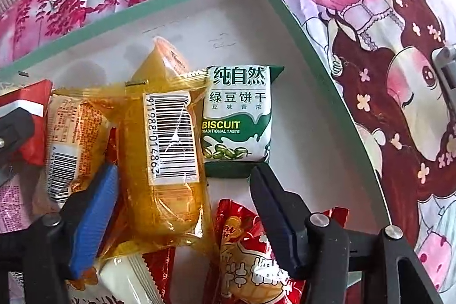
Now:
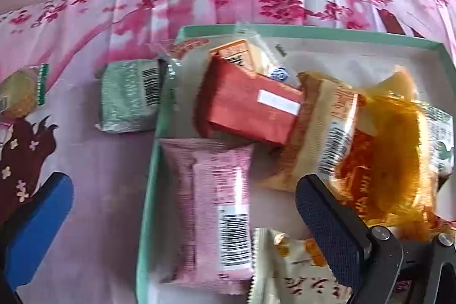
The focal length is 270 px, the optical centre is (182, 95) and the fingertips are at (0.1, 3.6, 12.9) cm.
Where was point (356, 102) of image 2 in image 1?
[81, 115]
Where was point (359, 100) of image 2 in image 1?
[87, 110]
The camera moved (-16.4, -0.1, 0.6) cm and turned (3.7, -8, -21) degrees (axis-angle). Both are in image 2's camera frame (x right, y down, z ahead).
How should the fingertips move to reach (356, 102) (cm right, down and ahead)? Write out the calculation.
Same point in image 1: (81, 115)
Lens distortion: too large to triangulate
Depth by eye ≈ 15.9 cm
Right of the camera ≈ 12.1 cm
Down from the camera ≈ 0.5 cm
Offset = (right, down, depth) - fingertips = (12.1, 0.5, 15.9) - (0.1, 3.6, 12.9) = (12.0, -3.1, 3.0) cm
Between the fingers? no
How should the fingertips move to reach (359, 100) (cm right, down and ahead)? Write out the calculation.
Same point in image 1: (87, 110)
Lens distortion: too large to triangulate
Depth by eye ≈ 16.4 cm
Right of the camera ≈ 12.7 cm
Down from the camera ≈ 0.3 cm
Offset = (right, down, depth) - fingertips = (12.7, 0.3, 16.4) - (0.1, 3.6, 12.9) = (12.6, -3.3, 3.5) cm
Between the fingers? no
